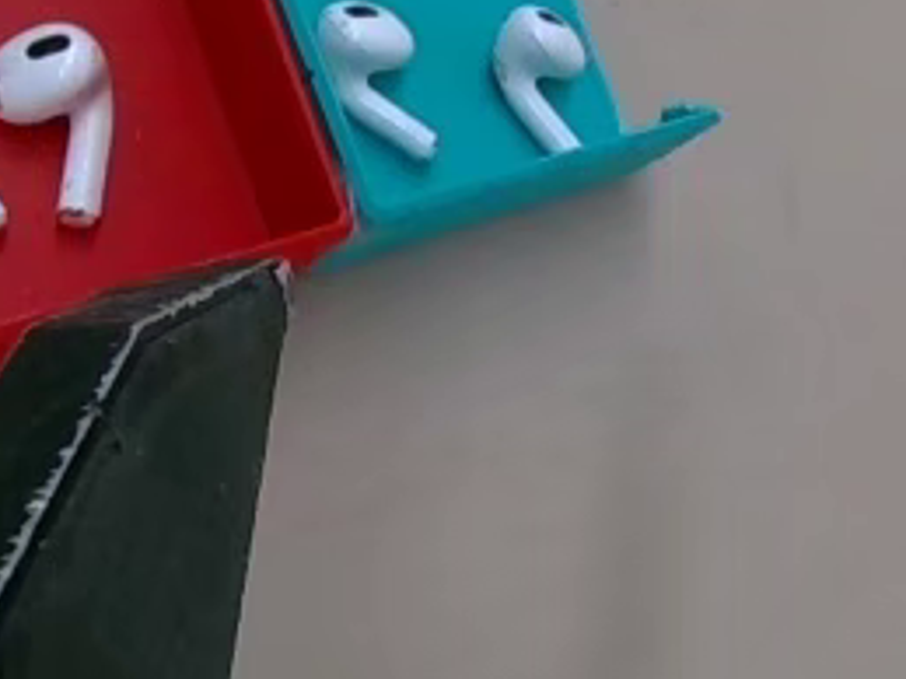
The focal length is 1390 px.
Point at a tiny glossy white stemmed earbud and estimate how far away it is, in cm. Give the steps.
Pixel: (43, 75)
Edges: (20, 37), (106, 177)
Apparent size = sqrt((106 - 20)**2 + (177 - 37)**2) = 164 px
Actual size ~ 2.4 cm
Depth = focal length * actual size / apparent size = 1390 * 2.4 / 164 = 20.3 cm
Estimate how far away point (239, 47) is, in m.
0.218
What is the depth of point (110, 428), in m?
0.069
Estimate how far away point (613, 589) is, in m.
0.242
